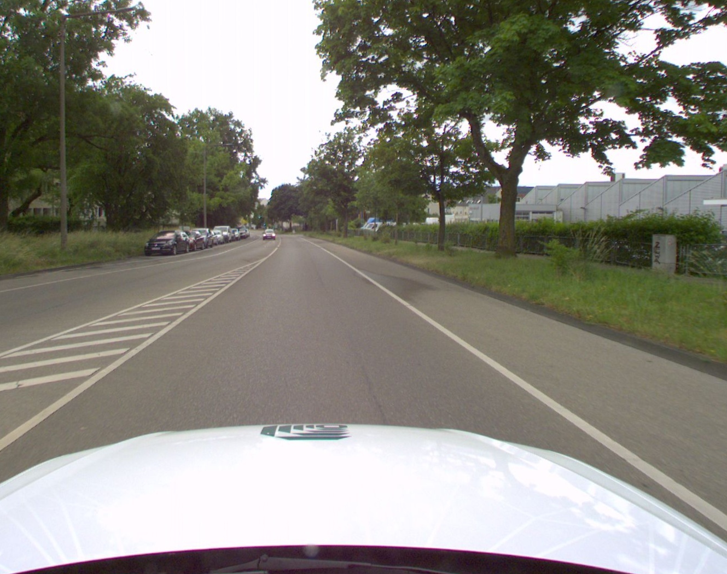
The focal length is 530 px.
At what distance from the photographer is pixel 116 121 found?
27639 mm

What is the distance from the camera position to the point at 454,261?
1835 cm

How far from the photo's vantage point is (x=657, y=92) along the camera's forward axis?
50.5ft

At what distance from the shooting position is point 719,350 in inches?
242

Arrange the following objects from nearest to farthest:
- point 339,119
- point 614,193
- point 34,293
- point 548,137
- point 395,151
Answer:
1. point 34,293
2. point 548,137
3. point 339,119
4. point 395,151
5. point 614,193

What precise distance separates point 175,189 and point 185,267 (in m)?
22.5

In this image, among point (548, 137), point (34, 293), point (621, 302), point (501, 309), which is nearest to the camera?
point (621, 302)

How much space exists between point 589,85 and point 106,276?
15.3m

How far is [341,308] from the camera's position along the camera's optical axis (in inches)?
400

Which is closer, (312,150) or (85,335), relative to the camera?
(85,335)

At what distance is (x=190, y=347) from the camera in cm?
686

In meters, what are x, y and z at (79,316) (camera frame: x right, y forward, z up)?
(-5.25, 9.31, -0.55)

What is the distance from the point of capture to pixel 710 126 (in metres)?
13.8

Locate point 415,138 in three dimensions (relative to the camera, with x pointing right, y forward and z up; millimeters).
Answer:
(2282, 24292, 6809)

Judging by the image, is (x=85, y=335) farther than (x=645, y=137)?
No

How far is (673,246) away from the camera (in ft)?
55.6

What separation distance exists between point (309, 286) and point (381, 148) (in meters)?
12.8

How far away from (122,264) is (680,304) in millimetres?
20640

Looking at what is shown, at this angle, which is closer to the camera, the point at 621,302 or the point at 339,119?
the point at 621,302

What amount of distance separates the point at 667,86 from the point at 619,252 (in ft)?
20.7

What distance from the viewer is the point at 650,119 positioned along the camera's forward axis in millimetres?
16816

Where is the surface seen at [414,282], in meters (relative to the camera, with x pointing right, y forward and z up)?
(1.32, 15.09, 0.18)

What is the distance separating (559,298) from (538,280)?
2800 millimetres
